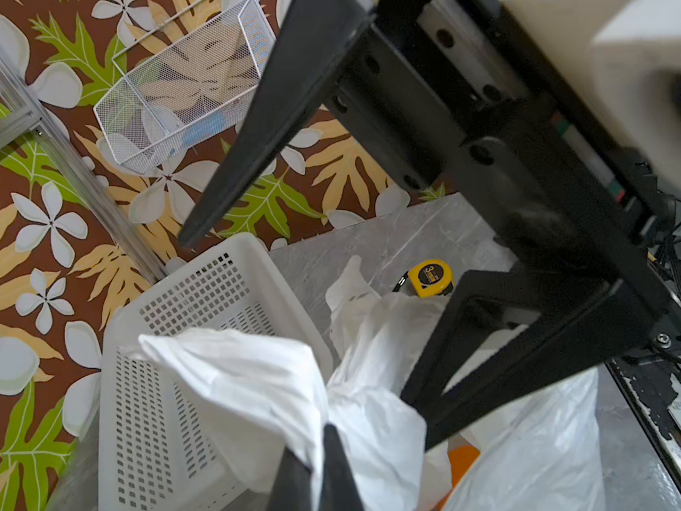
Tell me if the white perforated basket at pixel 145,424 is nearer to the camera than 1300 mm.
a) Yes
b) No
a
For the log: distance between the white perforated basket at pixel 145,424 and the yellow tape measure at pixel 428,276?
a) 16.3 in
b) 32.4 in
a
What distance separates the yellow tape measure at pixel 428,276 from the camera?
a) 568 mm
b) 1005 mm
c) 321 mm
a
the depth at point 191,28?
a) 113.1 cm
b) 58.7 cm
b
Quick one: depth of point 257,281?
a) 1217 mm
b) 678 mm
b
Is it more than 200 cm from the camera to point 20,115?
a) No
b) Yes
a
